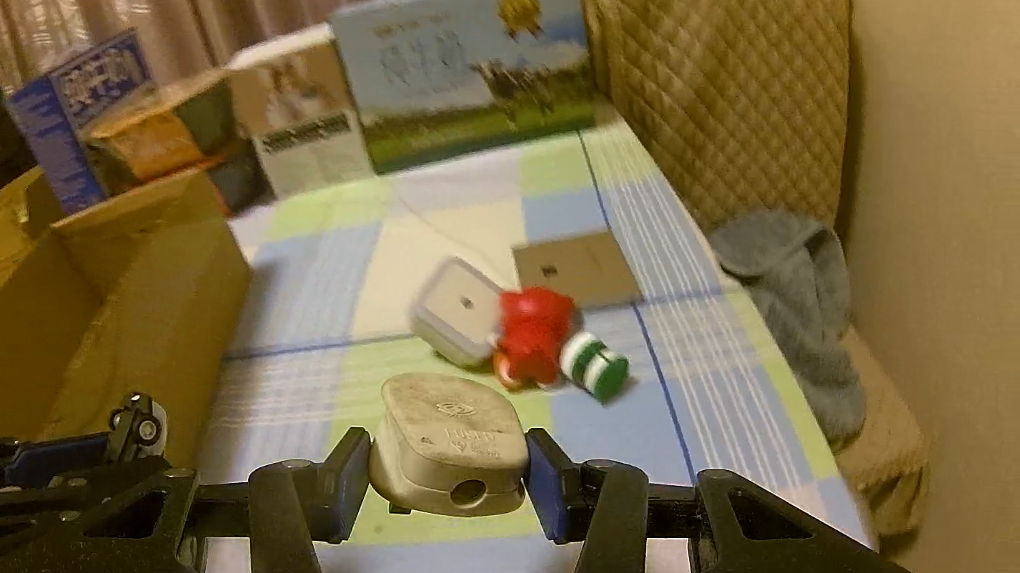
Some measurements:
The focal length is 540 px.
Measured side to side, is the red figurine @ (537,316) larger than 0.02 metres? (Y/N)
Y
Camera-wise, the grey towel @ (788,258) or the red figurine @ (537,316), which is closer?
red figurine
how long is the red figurine @ (537,316)
[m]
0.063
